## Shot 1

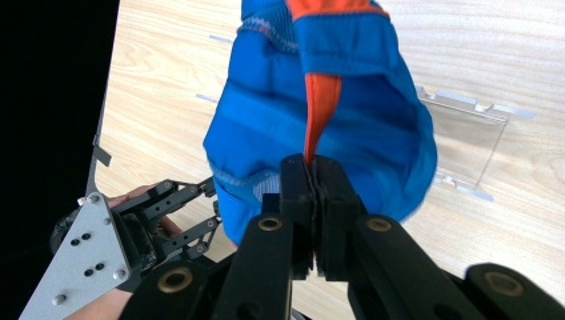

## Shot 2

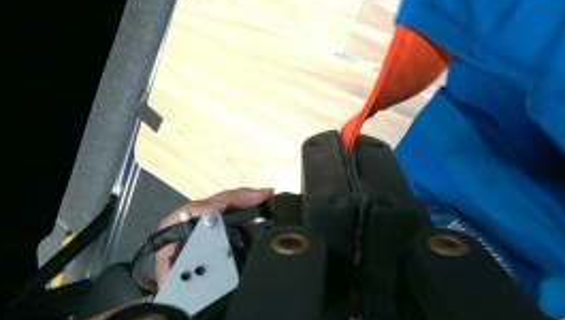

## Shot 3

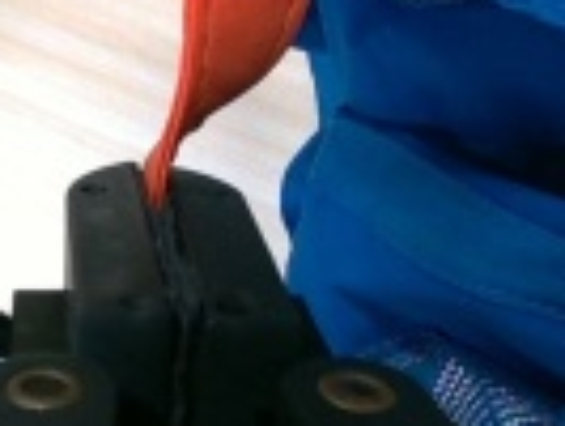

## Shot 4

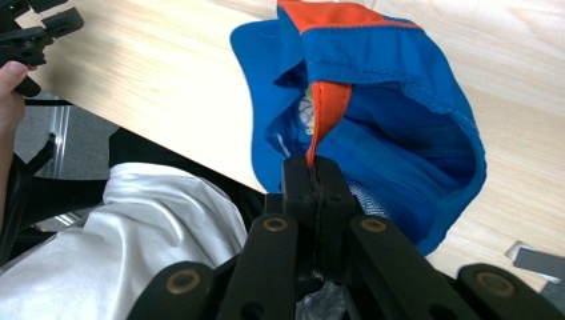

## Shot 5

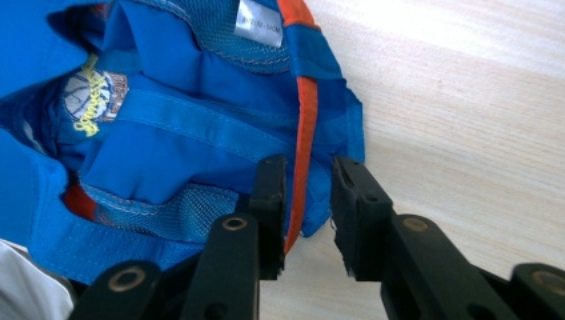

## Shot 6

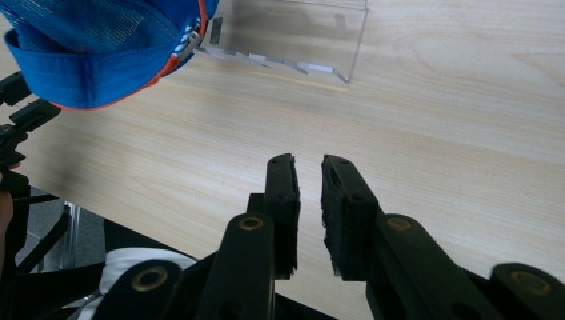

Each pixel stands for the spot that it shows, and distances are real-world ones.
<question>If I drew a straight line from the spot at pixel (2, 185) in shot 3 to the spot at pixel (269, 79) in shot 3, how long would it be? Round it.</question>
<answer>15 centimeters</answer>
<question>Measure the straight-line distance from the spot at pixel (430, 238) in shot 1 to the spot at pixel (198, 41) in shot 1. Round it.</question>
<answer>37 centimeters</answer>
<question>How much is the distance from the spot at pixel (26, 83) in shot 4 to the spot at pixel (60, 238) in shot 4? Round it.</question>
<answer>21 centimeters</answer>
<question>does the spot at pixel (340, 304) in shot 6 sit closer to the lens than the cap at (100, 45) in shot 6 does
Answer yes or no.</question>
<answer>no</answer>
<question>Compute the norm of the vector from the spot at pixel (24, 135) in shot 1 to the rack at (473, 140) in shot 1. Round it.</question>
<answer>143 centimeters</answer>
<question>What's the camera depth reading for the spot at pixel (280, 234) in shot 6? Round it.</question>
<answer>8 centimeters</answer>
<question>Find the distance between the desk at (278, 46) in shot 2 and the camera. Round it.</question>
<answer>50 centimeters</answer>
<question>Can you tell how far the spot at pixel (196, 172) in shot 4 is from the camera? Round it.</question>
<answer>48 centimeters</answer>
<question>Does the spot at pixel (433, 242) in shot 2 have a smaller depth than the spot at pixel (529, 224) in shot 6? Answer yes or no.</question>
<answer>yes</answer>
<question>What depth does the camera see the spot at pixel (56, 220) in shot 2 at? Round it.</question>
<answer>160 centimeters</answer>
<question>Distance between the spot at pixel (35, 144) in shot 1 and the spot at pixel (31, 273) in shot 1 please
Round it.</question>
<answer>58 centimeters</answer>
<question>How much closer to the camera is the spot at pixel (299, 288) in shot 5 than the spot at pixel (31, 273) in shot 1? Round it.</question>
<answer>109 centimeters</answer>
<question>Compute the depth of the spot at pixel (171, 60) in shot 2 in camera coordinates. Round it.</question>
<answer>58 centimeters</answer>
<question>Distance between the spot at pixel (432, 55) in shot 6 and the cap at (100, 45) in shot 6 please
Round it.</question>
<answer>23 centimeters</answer>
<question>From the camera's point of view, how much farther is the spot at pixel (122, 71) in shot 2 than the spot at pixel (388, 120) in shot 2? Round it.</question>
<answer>107 centimeters</answer>
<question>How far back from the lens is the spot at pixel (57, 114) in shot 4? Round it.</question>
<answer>122 centimeters</answer>
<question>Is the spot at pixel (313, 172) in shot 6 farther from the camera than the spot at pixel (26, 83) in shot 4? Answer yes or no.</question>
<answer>no</answer>
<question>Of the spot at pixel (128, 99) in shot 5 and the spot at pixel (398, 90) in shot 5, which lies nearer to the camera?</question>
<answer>the spot at pixel (128, 99) in shot 5</answer>
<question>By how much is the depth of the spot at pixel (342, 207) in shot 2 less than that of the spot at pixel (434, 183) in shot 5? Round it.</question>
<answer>6 centimeters</answer>
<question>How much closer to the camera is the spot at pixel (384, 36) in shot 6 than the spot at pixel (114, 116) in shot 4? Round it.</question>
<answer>17 centimeters</answer>
